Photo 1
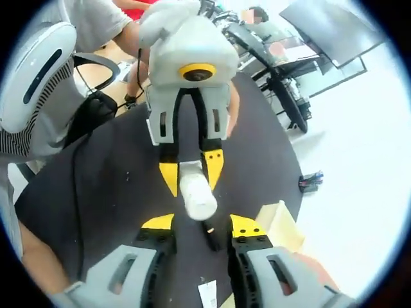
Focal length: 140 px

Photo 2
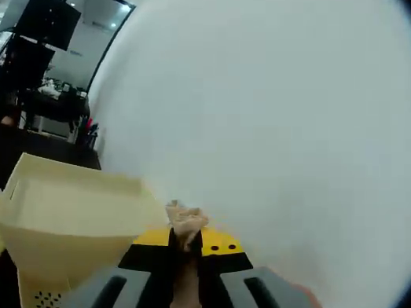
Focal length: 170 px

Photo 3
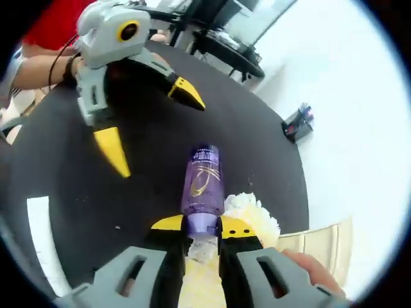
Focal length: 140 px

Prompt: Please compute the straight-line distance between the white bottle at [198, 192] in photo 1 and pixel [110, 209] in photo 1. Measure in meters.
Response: About 0.144 meters.

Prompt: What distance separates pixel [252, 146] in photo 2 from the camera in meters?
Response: 0.156 meters.

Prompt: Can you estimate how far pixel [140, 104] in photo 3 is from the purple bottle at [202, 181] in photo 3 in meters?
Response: It's about 0.153 meters.

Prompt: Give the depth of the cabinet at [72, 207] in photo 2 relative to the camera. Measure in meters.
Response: It's about 0.130 meters away.

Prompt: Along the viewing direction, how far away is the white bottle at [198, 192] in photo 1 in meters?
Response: About 0.120 meters.

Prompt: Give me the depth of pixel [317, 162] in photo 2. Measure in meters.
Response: 0.112 meters, roughly.

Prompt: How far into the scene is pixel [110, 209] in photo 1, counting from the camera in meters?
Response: 0.153 meters, roughly.

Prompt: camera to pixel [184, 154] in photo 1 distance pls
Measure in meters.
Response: 0.248 meters, roughly.

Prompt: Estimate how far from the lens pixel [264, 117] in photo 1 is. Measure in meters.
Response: Roughly 0.475 meters.

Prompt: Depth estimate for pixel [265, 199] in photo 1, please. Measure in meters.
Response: 0.353 meters.

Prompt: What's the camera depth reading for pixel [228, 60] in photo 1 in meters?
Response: 0.077 meters, roughly.

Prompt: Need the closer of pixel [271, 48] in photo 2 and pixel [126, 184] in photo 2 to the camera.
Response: The nearer one is pixel [271, 48] in photo 2.

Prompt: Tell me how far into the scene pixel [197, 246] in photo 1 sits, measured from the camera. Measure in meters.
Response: It's about 0.210 meters away.

